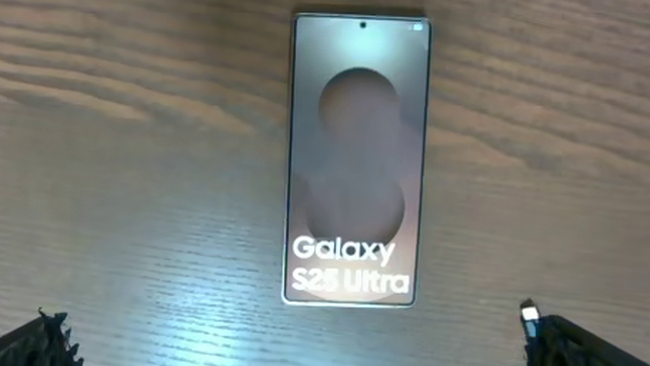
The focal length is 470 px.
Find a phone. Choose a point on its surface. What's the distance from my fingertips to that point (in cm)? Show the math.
Where the fingertips would meet: pixel (283, 346), depth ~ 9.5 cm
Phone: pixel (359, 50), depth ~ 25.2 cm
Ahead = object depth - fingertip depth = 25.2 - 9.5 = 15.7 cm
Right of the fingertips ~ 4.0 cm
Down from the fingertips ~ -10.5 cm
Distance = sqrt(ahead**2 + right**2 + down**2) = sqrt(15.7**2 + 4.0**2 + (-10.5)**2) = 19.3 cm
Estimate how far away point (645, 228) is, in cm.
27.8
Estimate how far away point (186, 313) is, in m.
0.272
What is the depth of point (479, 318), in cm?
27.9
